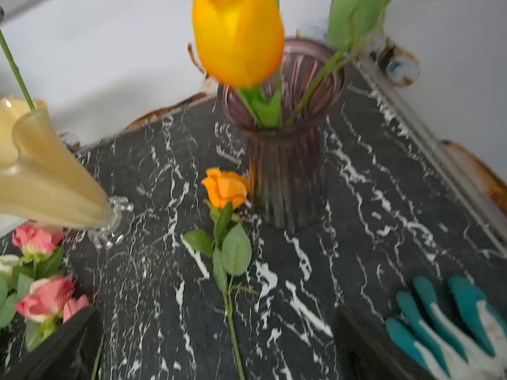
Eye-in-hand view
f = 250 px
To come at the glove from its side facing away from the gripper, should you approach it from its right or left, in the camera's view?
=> Right
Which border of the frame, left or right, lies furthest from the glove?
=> Left
